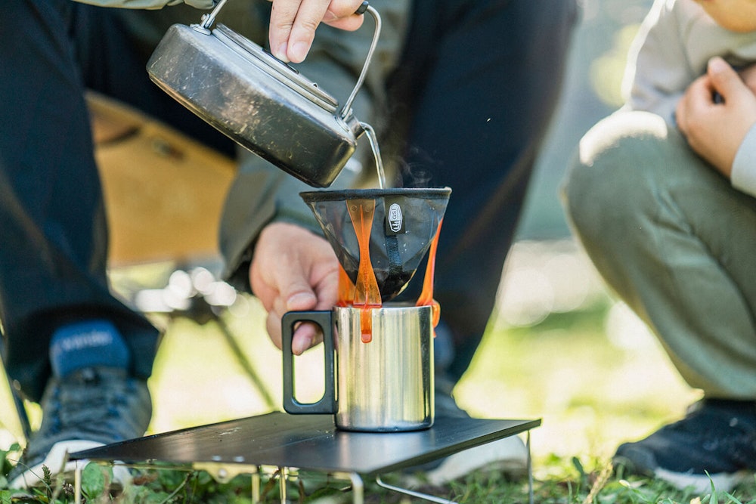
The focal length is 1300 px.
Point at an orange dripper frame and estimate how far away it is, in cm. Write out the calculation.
Position in the image: (365, 267)
Endpoints: (360, 199), (368, 341)
Apparent size = sqrt((368 - 360)^2 + (341 - 199)^2) = 142 px
True size ≈ 11.0 cm
Depth = focal length * true size / apparent size = 1300 * 11.0 / 142 = 100.7 cm
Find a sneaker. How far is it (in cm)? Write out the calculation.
Position in the image: (84, 422)
Endpoints: (8, 477), (140, 379)
Apparent size = sqrt((140 - 8)^2 + (477 - 379)^2) = 164 px
True size ≈ 15.0 cm
Depth = focal length * true size / apparent size = 1300 * 15.0 / 164 = 118.9 cm
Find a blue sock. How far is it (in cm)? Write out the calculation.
Position in the image: (87, 347)
Endpoints: (50, 350), (125, 344)
Apparent size = sqrt((125 - 50)^2 + (350 - 344)^2) = 75 px
True size ≈ 7.3 cm
Depth = focal length * true size / apparent size = 1300 * 7.3 / 75 = 126.5 cm
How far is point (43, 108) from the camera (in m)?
1.237
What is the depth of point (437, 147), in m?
1.457
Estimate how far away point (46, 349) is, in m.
1.259
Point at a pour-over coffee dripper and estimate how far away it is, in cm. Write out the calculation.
Position in the image: (386, 230)
Endpoints: (315, 217), (433, 236)
Apparent size = sqrt((433 - 315)^2 + (236 - 217)^2) = 120 px
True size ≈ 9.2 cm
Depth = focal length * true size / apparent size = 1300 * 9.2 / 120 = 99.7 cm
